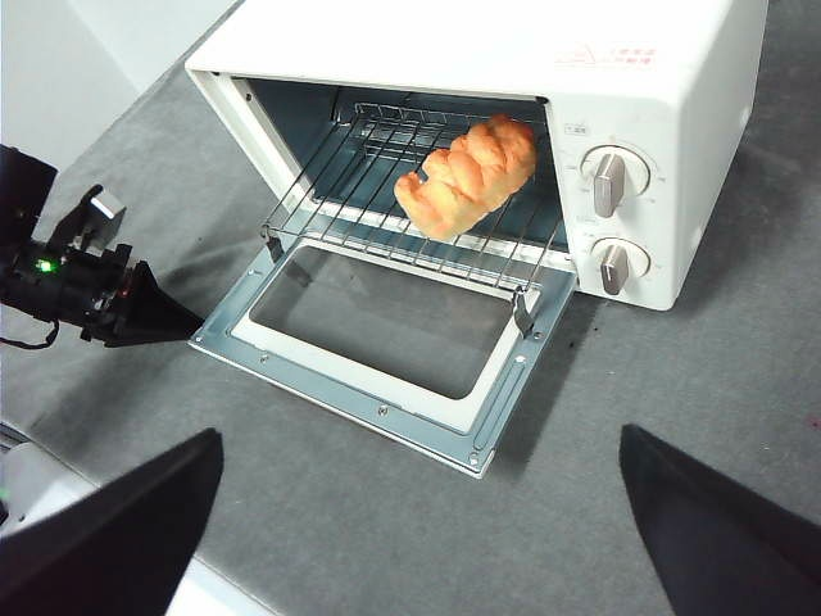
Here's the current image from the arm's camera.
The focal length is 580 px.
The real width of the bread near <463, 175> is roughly 2 inches.
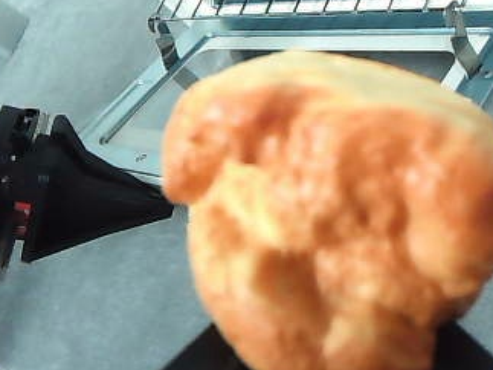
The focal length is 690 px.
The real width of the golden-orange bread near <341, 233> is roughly 2 inches.
